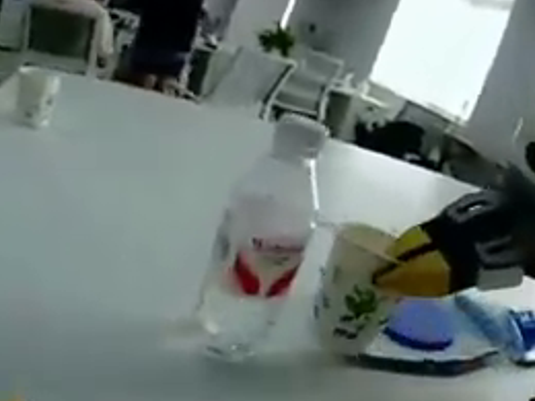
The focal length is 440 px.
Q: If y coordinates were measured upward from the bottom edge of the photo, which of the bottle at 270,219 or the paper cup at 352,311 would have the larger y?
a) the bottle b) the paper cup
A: a) the bottle
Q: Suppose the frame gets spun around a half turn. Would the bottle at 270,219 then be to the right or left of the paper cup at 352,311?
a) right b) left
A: a) right
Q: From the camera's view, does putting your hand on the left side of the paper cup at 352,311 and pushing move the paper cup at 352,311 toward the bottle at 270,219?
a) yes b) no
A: b) no
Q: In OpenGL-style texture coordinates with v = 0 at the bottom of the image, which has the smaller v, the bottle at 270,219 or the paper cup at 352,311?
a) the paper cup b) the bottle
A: a) the paper cup
